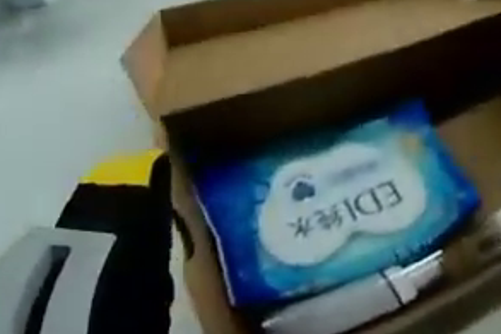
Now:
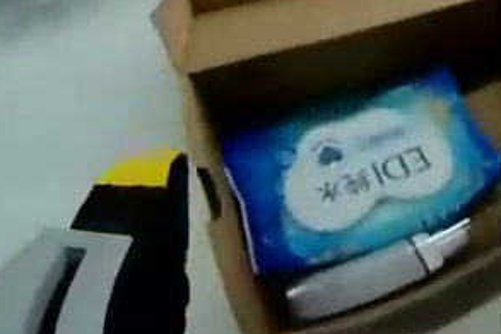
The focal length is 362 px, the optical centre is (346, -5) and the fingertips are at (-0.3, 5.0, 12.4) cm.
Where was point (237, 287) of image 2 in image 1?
[213, 320]
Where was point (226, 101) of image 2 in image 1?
[199, 137]
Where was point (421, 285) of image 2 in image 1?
[395, 315]
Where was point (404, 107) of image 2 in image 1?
[377, 140]
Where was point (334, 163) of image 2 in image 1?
[307, 199]
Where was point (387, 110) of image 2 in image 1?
[360, 144]
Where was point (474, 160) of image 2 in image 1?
[447, 191]
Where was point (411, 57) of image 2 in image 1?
[385, 88]
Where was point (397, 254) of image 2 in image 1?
[370, 287]
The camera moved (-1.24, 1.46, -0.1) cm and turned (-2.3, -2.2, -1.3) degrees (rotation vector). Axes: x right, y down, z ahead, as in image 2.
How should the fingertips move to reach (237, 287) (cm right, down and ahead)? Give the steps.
Same point in image 1: (213, 320)
Lens distortion: too large to triangulate
Depth by eye ≈ 10.9 cm
Right of the camera ≈ -4.6 cm
Down from the camera ≈ 12.2 cm
Offset = (right, down, depth) − fingertips = (-4.6, 12.2, 10.9) − (-0.3, 5.0, 12.4) = (-4.3, 7.2, -1.5) cm
Is that point where the fingertips would close? no
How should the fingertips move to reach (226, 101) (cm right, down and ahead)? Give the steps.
Same point in image 1: (199, 137)
Lens distortion: too large to triangulate
Depth by eye ≈ 21.0 cm
Right of the camera ≈ -7.5 cm
Down from the camera ≈ 6.6 cm
Offset = (right, down, depth) − fingertips = (-7.5, 6.6, 21.0) − (-0.3, 5.0, 12.4) = (-7.2, 1.6, 8.6) cm
Is that point where the fingertips would close? no
